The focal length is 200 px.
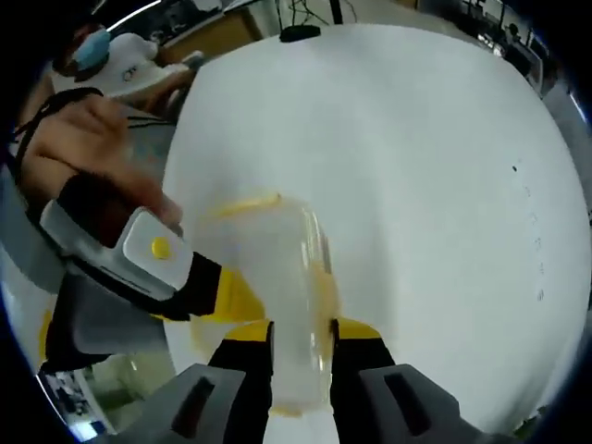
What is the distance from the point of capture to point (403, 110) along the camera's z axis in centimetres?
20.8

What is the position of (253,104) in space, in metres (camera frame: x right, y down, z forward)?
(-0.073, -0.198, 0.265)

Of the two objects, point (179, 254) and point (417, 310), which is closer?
point (179, 254)

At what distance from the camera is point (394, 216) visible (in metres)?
0.188

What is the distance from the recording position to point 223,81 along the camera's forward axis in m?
0.309

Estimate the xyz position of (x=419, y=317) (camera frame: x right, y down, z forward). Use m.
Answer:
(0.126, 0.094, 0.161)

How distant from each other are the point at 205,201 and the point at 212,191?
0.054 ft

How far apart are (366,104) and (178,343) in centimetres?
44.6

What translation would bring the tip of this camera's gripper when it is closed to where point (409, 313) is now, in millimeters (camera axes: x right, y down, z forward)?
(102, 33, 38)

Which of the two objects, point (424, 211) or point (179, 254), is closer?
point (179, 254)

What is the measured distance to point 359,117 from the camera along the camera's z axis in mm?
220

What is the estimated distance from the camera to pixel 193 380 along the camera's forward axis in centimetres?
4.3

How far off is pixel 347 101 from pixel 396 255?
0.705 feet

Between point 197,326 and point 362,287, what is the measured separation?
0.204 meters

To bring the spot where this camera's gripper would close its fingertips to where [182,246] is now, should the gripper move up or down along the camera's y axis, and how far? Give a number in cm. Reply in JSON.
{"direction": "up", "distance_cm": 4.8}

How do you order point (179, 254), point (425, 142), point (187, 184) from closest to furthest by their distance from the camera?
point (179, 254)
point (425, 142)
point (187, 184)

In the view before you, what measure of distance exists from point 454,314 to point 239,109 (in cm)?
41.6

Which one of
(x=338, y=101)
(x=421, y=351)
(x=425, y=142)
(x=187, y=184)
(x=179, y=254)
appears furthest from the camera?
(x=187, y=184)

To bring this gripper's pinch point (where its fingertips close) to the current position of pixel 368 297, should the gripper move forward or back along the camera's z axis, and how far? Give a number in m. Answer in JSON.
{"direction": "forward", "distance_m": 0.051}

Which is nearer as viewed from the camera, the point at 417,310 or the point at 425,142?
the point at 417,310

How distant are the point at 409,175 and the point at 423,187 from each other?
0.021 metres

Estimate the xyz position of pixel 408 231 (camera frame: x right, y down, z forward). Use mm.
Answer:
(114, 4, 182)

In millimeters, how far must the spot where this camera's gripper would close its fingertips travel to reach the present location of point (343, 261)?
75

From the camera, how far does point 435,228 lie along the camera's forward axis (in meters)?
0.175

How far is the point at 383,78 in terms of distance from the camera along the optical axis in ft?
0.743

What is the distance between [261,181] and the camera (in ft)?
0.752

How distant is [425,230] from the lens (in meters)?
0.177
